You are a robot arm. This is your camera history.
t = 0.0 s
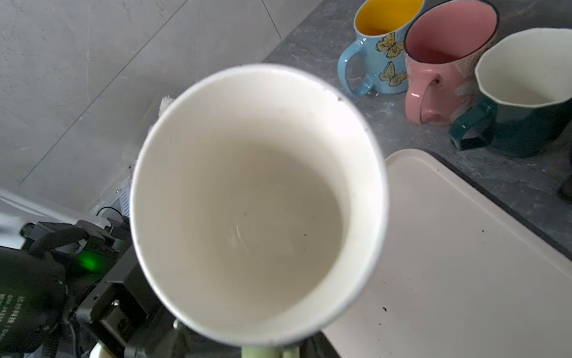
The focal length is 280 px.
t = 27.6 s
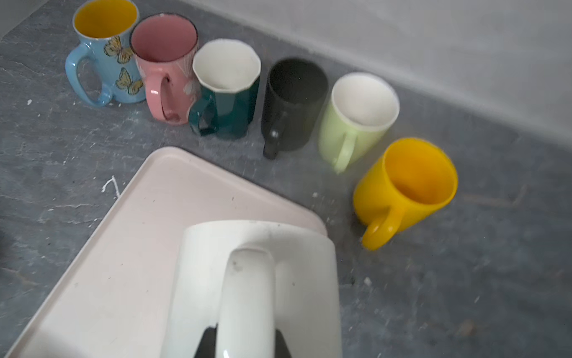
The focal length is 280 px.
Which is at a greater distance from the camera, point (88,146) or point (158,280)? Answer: I'd go with point (88,146).
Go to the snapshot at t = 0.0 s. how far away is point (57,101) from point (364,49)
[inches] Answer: The distance is about 23.8 inches.
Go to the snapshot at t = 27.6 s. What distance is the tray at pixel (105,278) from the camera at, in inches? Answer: It's about 12.2 inches away.
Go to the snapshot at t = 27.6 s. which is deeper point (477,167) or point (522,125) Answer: It would be point (522,125).
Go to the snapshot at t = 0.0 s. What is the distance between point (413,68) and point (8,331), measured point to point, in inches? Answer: It's about 16.9 inches.
